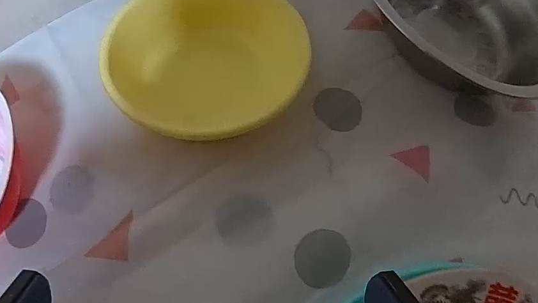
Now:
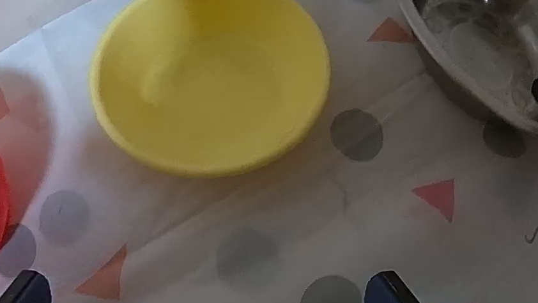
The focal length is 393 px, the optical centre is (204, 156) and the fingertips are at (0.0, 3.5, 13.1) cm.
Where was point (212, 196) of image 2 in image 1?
[208, 165]
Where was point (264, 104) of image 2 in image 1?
[253, 83]
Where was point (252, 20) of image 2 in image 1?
[241, 13]
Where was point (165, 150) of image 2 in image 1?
[169, 117]
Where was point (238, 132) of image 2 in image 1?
[231, 106]
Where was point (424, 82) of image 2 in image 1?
[397, 63]
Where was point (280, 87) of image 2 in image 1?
[266, 67]
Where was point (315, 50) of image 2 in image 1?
[297, 34]
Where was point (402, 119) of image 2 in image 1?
[378, 94]
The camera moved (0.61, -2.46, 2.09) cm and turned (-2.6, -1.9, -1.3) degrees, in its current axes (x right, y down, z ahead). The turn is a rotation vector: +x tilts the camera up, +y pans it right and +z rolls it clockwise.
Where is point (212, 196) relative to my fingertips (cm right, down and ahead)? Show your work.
Match in image 1: (208, 165)
Lens distortion: small
Corrected for the turn = (208, 165) rotated by (2.6, 1.9, 1.3) degrees = (221, 147)
Disparity in y = 147 - 196 = -49 px
Pixels from centre = 147 - 156 = -9 px
Depth = (focal length * move down - pixels from centre * move ahead) / disparity = (393 * (-2.46) - (-9) * 2.09) / (-49) = (-966.78 - (-18.81)) / (-49) = -947.97 / (-49) = 19.3 cm
Right of the camera = (x - centre x) * depth / focal length = (212 - 204) * 19.3 / 393 = 0.4 cm
Down from the camera = (y - centre y) * depth / focal length = (196 - 156) * 19.3 / 393 = 2.0 cm
From the fingertips = (right, down, depth) - fingertips = (0.4, 2.0, 19.3) - (0.0, 3.5, 13.1) = (0.4, -1.5, 6.2) cm
Is that point where the fingertips would close? no
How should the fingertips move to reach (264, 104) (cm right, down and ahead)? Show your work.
Match in image 1: (253, 83)
Lens distortion: small
Corrected for the turn = (253, 83) rotated by (2.6, 1.9, 1.3) degrees = (269, 65)
Disparity in y = 65 - 104 = -39 px
Pixels from centre = 65 - 156 = -91 px
Depth = (focal length * move down - pixels from centre * move ahead) / disparity = (393 * (-2.46) - (-91) * 2.09) / (-39) = (-966.78 - (-190.19)) / (-39) = -776.59 / (-39) = 19.9 cm
Right of the camera = (x - centre x) * depth / focal length = (264 - 204) * 19.9 / 393 = 3.0 cm
Down from the camera = (y - centre y) * depth / focal length = (104 - 156) * 19.9 / 393 = -2.6 cm
From the fingertips = (right, down, depth) - fingertips = (3.0, -2.6, 19.9) - (0.0, 3.5, 13.1) = (3.0, -6.1, 6.8) cm
Is that point where the fingertips would close? no
